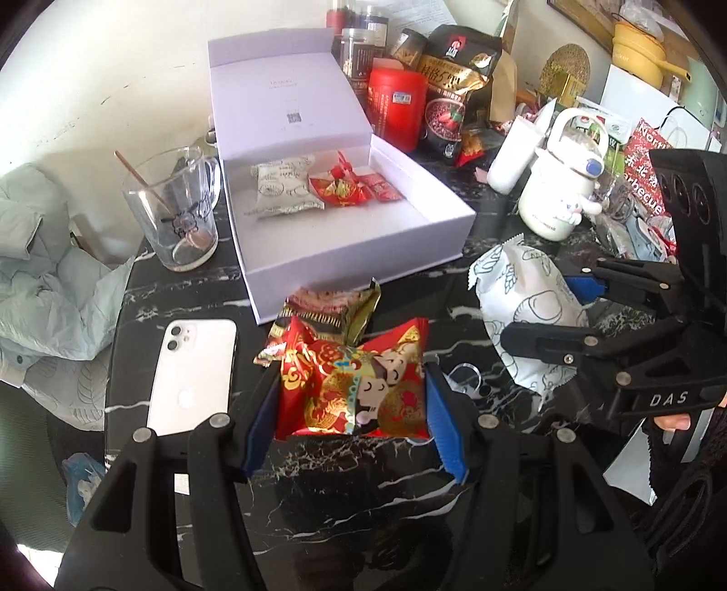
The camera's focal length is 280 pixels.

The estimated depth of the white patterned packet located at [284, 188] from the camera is 0.289 metres.
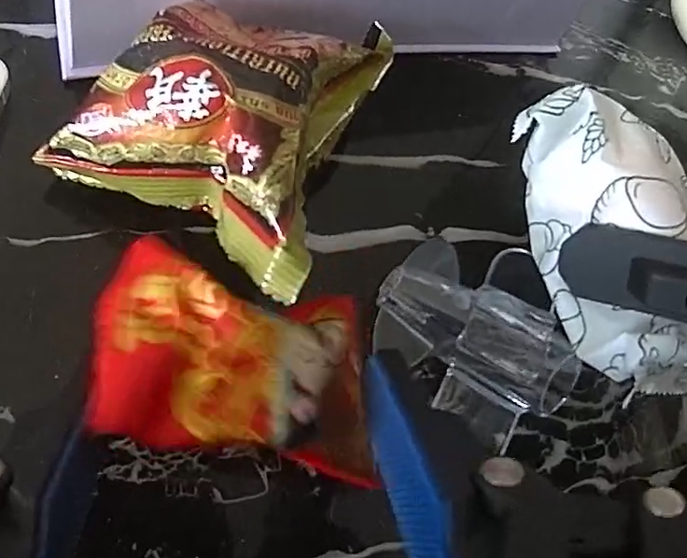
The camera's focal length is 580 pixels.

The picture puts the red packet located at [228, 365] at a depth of 0.106 metres.
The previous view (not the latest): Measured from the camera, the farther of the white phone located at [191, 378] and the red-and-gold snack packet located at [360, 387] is the white phone.
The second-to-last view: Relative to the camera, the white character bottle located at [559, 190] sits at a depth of 0.264 metres.
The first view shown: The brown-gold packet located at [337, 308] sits 0.191 metres from the camera.
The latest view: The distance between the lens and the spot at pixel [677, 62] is 0.305 metres.
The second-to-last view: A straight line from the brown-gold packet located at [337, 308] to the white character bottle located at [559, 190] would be 0.311 metres long.
